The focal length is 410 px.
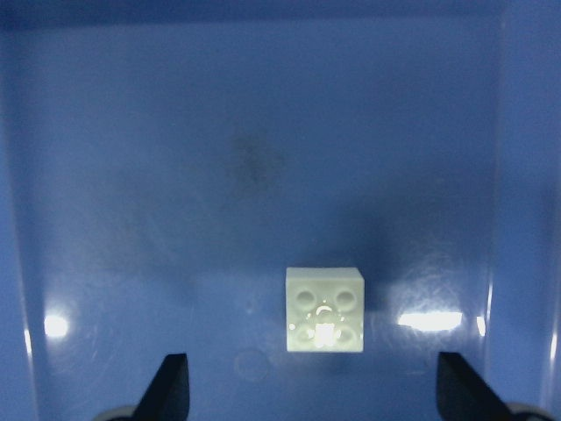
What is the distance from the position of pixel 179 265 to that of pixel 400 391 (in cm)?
12.1

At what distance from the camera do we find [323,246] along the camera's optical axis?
18.8 cm

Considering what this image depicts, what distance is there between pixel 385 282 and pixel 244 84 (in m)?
0.109

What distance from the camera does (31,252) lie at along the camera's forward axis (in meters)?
0.189

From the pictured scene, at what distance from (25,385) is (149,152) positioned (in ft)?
0.423

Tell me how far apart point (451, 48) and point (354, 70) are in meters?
0.041

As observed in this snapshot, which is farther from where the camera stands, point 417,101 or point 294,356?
point 294,356

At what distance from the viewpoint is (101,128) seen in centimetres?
18.1

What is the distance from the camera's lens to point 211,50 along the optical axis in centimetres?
17.6

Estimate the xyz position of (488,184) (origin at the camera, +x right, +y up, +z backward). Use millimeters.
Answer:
(88, 11, -180)

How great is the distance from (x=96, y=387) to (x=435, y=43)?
0.221 metres

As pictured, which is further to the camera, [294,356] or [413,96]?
[294,356]

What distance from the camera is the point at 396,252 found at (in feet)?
0.612

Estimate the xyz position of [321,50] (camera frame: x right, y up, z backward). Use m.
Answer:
(0.014, 0.067, -0.174)

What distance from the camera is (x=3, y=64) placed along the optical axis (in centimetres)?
17.7

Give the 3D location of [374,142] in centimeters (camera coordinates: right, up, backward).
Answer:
(3.8, 2.9, -17.9)

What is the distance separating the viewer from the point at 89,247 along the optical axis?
18.9 centimetres

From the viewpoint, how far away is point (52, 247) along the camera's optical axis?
18.9 cm

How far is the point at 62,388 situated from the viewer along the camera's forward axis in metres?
0.199

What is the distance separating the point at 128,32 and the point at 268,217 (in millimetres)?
100

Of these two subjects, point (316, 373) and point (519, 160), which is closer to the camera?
point (519, 160)
